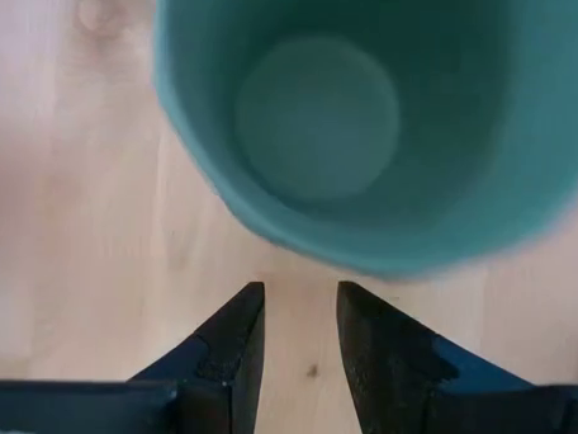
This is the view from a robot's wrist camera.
Quick one: depth of pixel (51, 330) (cm)? Just the number. 16.4
Estimate the distance from the camera to pixel (549, 288). Measure in cm. Just the number. 17.2
Give me the depth of pixel (115, 350). Measure in cm. Just the number. 16.5
